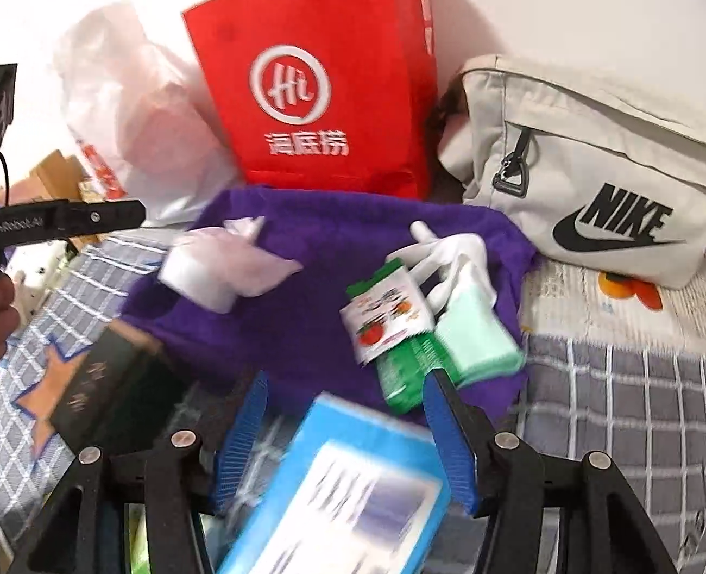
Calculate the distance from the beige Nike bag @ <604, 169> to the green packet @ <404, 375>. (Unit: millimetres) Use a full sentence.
The green packet @ <404, 375> lies at a distance from the beige Nike bag @ <604, 169> of about 234 mm.

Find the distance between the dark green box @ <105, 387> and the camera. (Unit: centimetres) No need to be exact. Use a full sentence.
Measured from the camera, the dark green box @ <105, 387> is 19 cm away.

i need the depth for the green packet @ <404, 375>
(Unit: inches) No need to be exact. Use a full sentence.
The green packet @ <404, 375> is at a depth of 9 in.

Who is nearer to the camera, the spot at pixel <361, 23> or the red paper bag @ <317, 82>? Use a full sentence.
Of the spot at pixel <361, 23> and the red paper bag @ <317, 82>, the one in front from the camera's view is the spot at pixel <361, 23>.

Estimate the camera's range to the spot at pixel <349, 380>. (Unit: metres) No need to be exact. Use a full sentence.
The spot at pixel <349, 380> is at a depth of 0.24 m.

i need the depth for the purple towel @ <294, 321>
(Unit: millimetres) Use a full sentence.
The distance between the lens and the purple towel @ <294, 321> is 283 mm.

